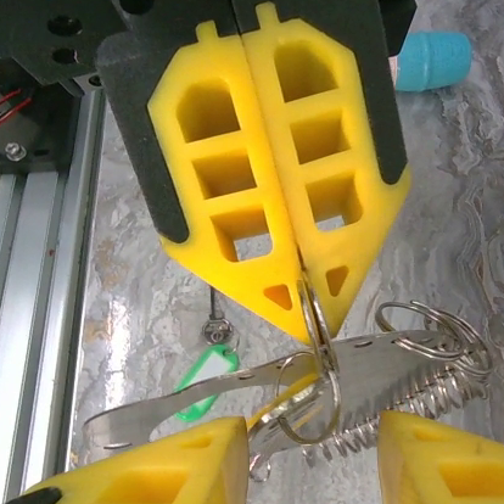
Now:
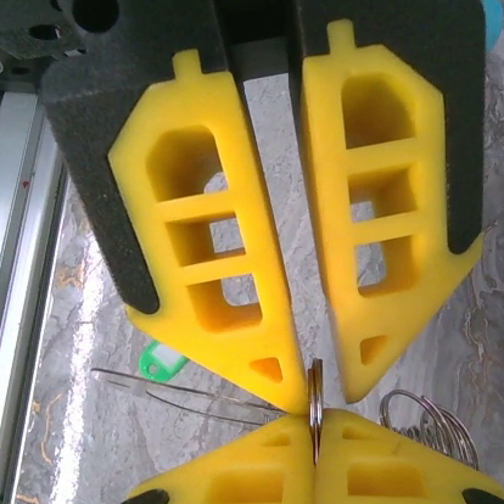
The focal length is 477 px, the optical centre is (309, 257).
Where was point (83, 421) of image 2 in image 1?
hidden
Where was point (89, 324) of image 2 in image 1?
[119, 373]
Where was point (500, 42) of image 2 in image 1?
[473, 71]
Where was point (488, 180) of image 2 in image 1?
[484, 194]
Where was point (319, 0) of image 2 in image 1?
moved
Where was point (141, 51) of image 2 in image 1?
moved
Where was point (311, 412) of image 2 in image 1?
moved
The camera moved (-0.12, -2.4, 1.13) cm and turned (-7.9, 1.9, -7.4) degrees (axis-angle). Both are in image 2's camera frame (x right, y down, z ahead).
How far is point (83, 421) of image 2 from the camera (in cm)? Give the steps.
In image 1: hidden, so can't triangulate
Depth by eye: about 25.3 cm
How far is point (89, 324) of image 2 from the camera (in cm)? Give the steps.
In image 1: (119, 373)
Lens distortion: small
With the camera's turn undone = (119, 373) rotated by (7.9, -1.9, 7.4) degrees = (95, 280)
Disparity in y = 280 - 324 = -44 px
Pixels from centre = 280 - 257 = 23 px
Depth = (focal length * move down - pixels from centre * move ahead) / disparity = (477 * (-2.4) - 23 * 1.13) / (-44) = (-1144.8 - 25.99) / (-44) = -1170.79 / (-44) = 26.6 cm
